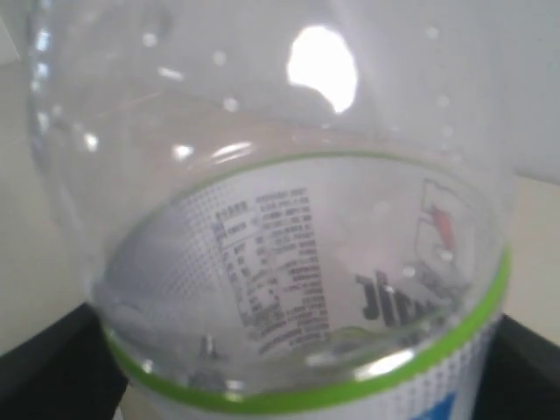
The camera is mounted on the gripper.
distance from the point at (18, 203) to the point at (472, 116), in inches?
17.7 inches
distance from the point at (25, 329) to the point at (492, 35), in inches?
14.5 inches
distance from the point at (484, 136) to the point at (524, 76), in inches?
2.2 inches
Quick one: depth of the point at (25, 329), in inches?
The camera is 11.3 inches from the point at (25, 329).
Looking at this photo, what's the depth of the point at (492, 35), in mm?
293 millimetres.
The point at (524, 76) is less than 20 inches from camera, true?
yes
